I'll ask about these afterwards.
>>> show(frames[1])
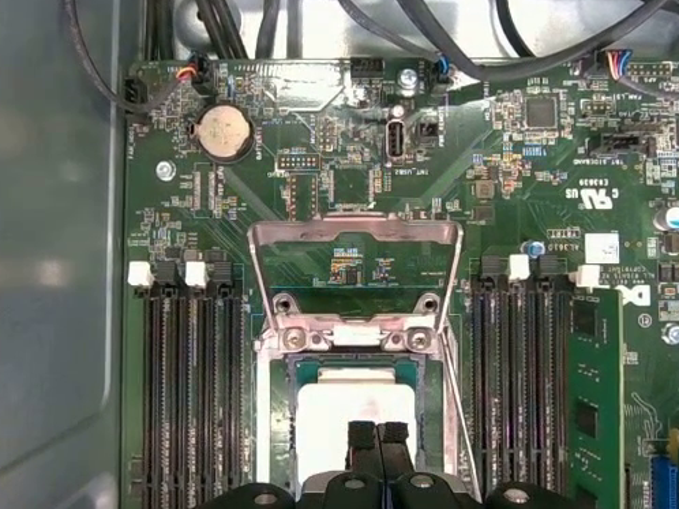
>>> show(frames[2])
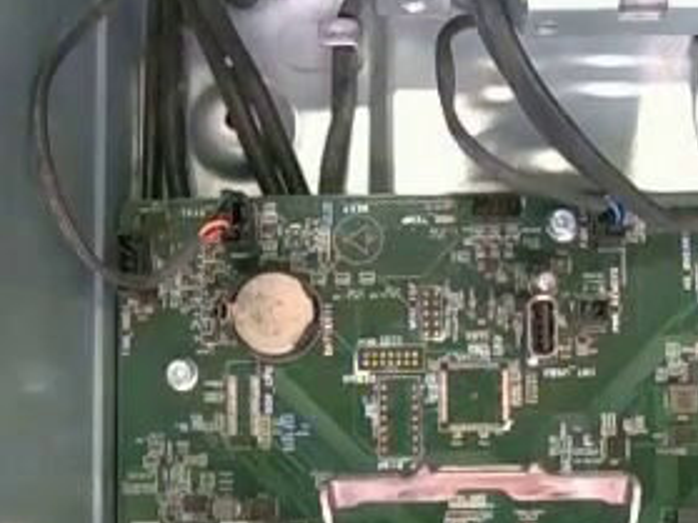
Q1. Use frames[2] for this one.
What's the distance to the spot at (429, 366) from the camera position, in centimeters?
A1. 24.3

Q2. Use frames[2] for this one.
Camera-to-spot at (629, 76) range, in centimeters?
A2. 26.4

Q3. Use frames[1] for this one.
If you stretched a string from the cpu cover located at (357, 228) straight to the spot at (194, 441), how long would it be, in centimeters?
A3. 10.1

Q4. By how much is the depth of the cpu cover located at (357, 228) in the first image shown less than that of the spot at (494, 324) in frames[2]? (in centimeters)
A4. 3.7

